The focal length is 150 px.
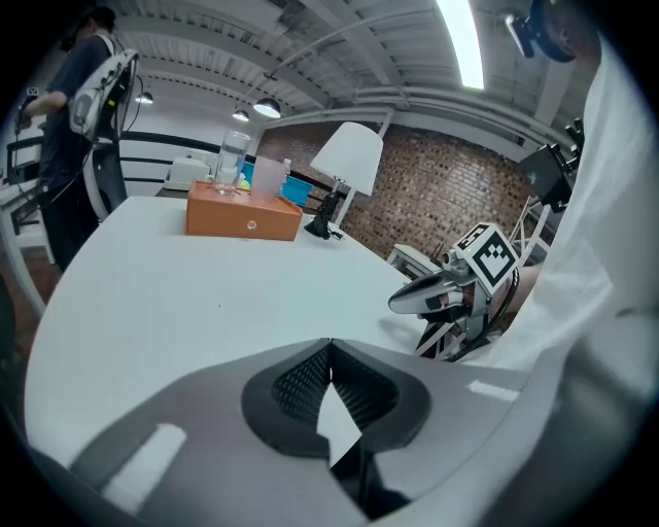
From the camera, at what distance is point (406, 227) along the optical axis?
6.401ft

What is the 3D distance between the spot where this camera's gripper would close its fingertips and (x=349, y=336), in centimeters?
10.5

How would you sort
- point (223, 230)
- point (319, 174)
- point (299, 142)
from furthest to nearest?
point (299, 142) → point (319, 174) → point (223, 230)

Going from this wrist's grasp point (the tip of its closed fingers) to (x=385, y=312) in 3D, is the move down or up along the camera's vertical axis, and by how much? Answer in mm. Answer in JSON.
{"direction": "down", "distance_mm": 47}

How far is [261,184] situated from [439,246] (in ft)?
6.669

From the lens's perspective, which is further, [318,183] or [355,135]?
[318,183]

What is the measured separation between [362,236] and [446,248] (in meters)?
1.212

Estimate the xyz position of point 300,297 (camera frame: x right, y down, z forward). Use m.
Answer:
(-0.043, 0.054, 0.227)

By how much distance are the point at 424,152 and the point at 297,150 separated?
122.10 inches

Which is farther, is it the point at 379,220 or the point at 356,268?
the point at 379,220

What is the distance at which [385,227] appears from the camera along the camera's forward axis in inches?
84.52

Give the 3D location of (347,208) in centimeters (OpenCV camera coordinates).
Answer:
(30.6, -88.2, 245.5)

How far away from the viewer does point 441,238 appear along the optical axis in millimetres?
1657

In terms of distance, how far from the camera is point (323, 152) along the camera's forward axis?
395 mm

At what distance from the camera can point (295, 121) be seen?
3417 millimetres

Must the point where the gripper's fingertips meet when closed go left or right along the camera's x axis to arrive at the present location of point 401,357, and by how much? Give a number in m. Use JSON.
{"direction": "right", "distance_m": 0.033}

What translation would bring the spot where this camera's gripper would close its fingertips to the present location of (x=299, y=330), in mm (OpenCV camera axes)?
(-44, 30, 66)

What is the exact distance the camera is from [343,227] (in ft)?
8.681

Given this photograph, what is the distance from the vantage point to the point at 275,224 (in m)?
0.337

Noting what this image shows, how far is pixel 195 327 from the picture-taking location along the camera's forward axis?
0.384 feet

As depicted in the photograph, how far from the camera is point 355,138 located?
0.361 metres

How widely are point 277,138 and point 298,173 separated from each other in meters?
3.972

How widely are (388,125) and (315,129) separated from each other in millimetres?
1987

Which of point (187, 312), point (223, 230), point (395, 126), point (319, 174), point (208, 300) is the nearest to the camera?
point (187, 312)

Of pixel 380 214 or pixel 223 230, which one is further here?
pixel 380 214

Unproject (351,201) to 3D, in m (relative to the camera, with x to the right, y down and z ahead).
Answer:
(0.384, -1.028, 2.496)

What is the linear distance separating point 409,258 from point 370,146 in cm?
107.8
